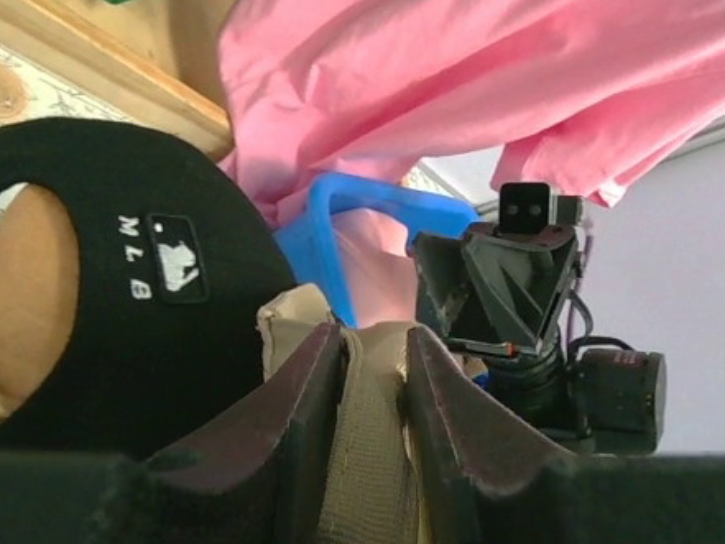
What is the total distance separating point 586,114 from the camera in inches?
18.34

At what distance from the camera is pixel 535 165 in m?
0.478

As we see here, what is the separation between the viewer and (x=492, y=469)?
0.232ft

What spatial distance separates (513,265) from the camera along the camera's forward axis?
381 millimetres

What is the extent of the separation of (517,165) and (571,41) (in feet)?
0.326

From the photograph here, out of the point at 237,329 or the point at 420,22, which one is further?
the point at 420,22

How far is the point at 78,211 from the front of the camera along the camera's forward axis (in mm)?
186

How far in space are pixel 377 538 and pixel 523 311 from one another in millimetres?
291

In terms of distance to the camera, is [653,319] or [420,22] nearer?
[420,22]

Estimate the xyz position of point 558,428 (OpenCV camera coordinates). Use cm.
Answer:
(14.1, 11.3, 45.7)

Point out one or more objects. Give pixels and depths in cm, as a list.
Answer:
- rounded wooden knob (30,270): 17.7 cm

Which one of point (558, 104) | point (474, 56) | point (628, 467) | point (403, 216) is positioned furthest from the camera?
point (403, 216)

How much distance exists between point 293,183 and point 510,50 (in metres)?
0.217

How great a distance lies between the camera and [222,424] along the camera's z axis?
0.297 ft

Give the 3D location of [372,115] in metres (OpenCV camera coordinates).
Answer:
(0.009, -0.137, 0.557)

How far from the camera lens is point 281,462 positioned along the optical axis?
8.0 centimetres

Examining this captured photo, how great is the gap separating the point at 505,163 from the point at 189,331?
36.9 cm

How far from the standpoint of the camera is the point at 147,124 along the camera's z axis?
51.1cm
